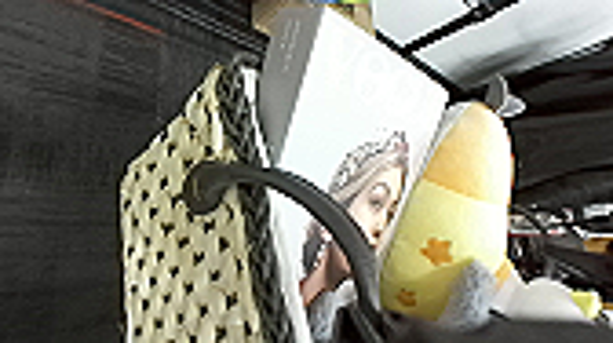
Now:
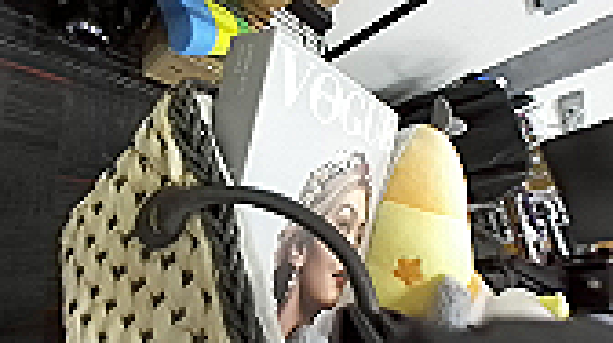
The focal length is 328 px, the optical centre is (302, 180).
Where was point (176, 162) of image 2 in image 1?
[219, 136]
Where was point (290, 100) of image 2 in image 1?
[332, 79]
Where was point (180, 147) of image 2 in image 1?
[223, 122]
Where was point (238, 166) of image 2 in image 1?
[278, 143]
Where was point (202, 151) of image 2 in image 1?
[242, 128]
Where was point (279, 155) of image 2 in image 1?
[318, 133]
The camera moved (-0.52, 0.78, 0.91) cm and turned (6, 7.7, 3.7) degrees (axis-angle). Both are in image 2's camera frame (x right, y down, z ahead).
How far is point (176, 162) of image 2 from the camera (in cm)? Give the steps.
In image 1: (219, 136)
Lens distortion: small
With the camera's turn undone = (219, 136) rotated by (-6, -7.7, -3.7) degrees = (169, 177)
Shift in y = 177 - 162 = 15 px
Pixels from centre = 177 - 180 = -3 px
Depth = (focal length * move down - pixels from centre * move ahead) / shift = (328 * 0.78 - (-3) * 0.91) / 15 = (255.84 - (-2.73)) / 15 = 258.57 / 15 = 17.2 cm
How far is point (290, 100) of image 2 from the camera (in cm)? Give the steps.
In image 1: (332, 79)
Lens distortion: small
With the camera's turn undone = (332, 79) rotated by (-6, -7.7, -3.7) degrees = (282, 115)
Shift in y = 115 - 100 = 15 px
Pixels from centre = 115 - 180 = -65 px
Depth = (focal length * move down - pixels from centre * move ahead) / shift = (328 * 0.78 - (-65) * 0.91) / 15 = (255.84 - (-59.15)) / 15 = 314.99 / 15 = 21.0 cm
